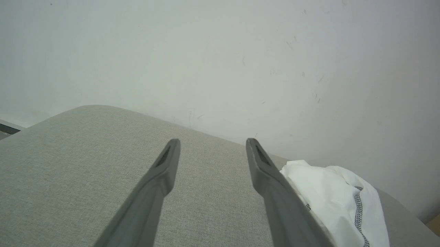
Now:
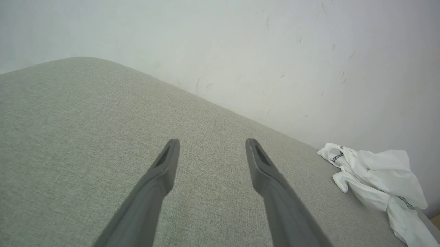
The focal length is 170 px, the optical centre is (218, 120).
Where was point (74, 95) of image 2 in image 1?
[85, 144]
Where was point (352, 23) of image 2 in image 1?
[315, 53]
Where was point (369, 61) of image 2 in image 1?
[336, 82]
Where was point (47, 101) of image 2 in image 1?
[65, 152]
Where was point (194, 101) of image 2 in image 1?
[186, 135]
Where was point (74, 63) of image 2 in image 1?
[81, 113]
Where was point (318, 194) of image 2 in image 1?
hidden
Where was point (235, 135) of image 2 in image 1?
[223, 163]
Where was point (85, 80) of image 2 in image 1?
[93, 129]
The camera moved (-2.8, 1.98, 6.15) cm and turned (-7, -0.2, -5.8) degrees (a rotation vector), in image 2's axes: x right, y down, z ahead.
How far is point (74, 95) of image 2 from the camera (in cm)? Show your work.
Same point in image 1: (85, 144)
Lens distortion: too large to triangulate
Depth by eye: about 25.1 cm
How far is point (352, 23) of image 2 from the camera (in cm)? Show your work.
Same point in image 1: (315, 53)
Lens distortion: too large to triangulate
Depth by eye: about 43.0 cm
